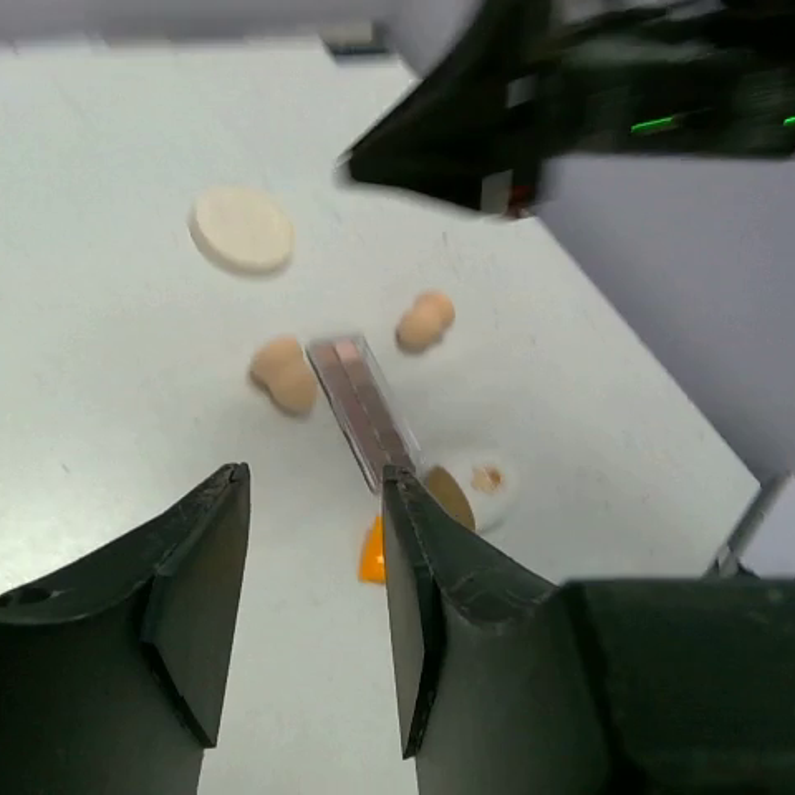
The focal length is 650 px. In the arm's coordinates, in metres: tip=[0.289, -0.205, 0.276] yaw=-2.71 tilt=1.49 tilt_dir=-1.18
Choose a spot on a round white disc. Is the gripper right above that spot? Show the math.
Round white disc: at (240, 231)
Where the gripper would land: (114, 682)
Gap right in the picture ~ 0.029 m
Gap up in the picture ~ 0.345 m
Picture right, in the arm's axes = (cos(yaw), sin(yaw)) = (cos(-2.71), sin(-2.71)) = (-0.908, -0.418)
Picture up, in the arm's axes = (-sin(yaw), cos(yaw)) = (0.418, -0.908)
Move = gap right * picture right + gap up * picture up = 0.029 * (-0.908, -0.418) + 0.345 * (0.418, -0.908) = (0.118, -0.325) m
Goal = tip + move = (0.289, -0.205) + (0.118, -0.325) = (0.407, -0.530) m
Length of the move = sqrt(0.118**2 + (-0.325)**2) = 0.346 m
Lined up (within 0.02 m)? 0.346 >= 0.02, so no
